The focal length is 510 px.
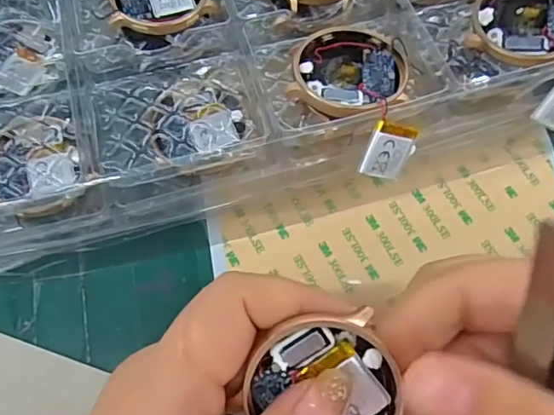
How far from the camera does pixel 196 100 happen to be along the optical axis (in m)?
0.208

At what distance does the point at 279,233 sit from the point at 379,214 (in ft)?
0.158

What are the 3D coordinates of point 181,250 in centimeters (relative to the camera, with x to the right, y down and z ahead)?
(-4.3, 2.0, 23.2)

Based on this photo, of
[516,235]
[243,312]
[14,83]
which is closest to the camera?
[243,312]

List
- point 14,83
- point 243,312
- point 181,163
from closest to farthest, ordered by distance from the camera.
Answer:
point 243,312 < point 181,163 < point 14,83

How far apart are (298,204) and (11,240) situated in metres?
0.127

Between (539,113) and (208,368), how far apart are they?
0.161 m

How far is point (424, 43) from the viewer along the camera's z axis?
225mm

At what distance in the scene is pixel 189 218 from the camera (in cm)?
23.5

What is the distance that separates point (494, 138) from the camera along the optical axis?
0.257 m

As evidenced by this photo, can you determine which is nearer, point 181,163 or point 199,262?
point 181,163

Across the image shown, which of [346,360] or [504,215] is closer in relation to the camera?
[346,360]

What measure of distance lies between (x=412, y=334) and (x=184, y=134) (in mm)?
110

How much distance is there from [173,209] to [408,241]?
10.9cm

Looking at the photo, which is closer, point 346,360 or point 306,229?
point 346,360

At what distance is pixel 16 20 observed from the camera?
0.225m

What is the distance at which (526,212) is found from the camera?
0.249m

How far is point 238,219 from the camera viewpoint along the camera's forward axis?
0.238m

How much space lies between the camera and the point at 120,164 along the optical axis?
0.194 meters

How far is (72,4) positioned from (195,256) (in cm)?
12.8

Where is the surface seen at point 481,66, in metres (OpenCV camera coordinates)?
(0.083, -0.058, 0.215)

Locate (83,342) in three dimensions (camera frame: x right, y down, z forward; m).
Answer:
(-0.083, 0.058, 0.218)

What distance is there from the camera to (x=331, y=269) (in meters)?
0.235
